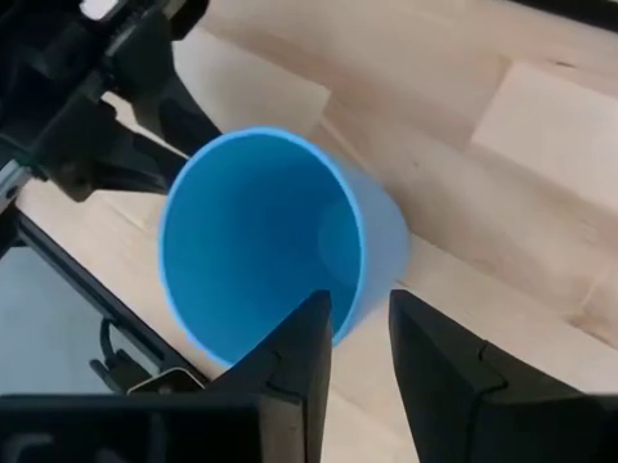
end effector tip to the bright blue plastic cup distance = 0.111 metres
